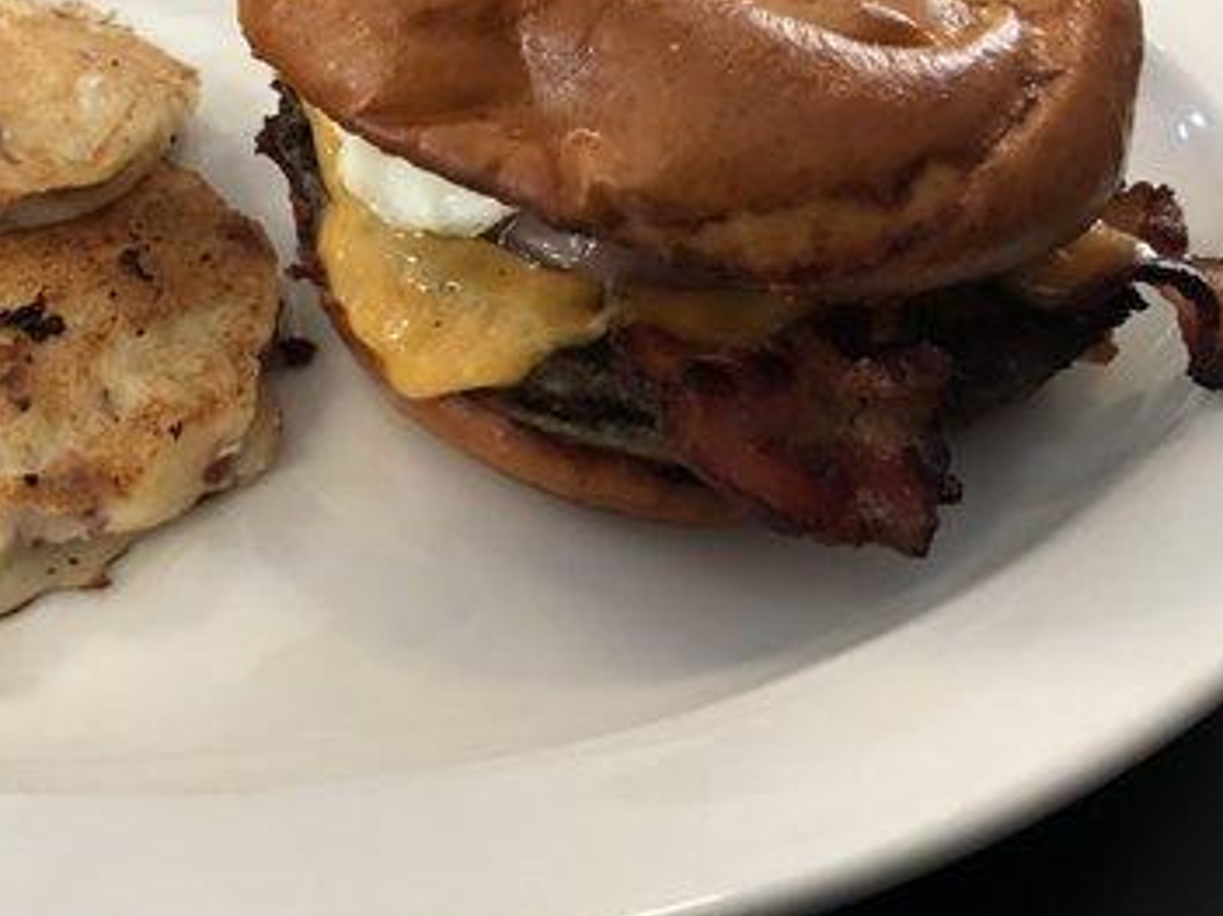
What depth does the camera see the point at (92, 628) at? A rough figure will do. 35 cm.
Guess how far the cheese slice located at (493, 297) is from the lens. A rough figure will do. 35 cm.
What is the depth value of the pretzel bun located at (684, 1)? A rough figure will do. 32 cm.
